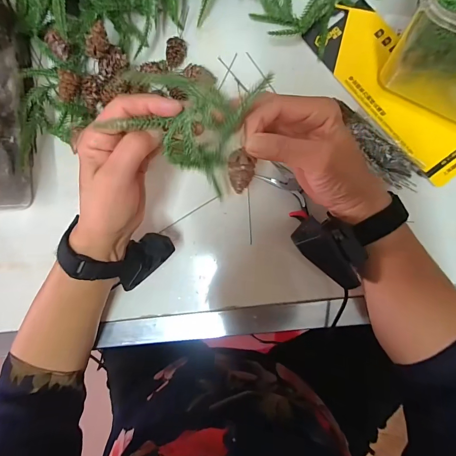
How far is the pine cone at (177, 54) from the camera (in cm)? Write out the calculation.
Opposite edges: (177, 36), (175, 69)
Physical span ≈ 3.8 cm
Span in pixels = √((177 − 175)² + (69 − 36)²) = 33 px
Focal length ≈ 310 px
Distance from the camera = focal length × physical span / span in pixels = 310 × 3.8 / 33 = 35.7 cm
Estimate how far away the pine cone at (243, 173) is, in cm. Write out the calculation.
Opposite edges: (243, 147), (237, 193)
Physical span ≈ 3.7 cm
Span in pixels = √((243 − 237)² + (193 − 147)²) = 46 px
Distance from the camera = focal length × physical span / span in pixels = 310 × 3.7 / 46 = 24.9 cm
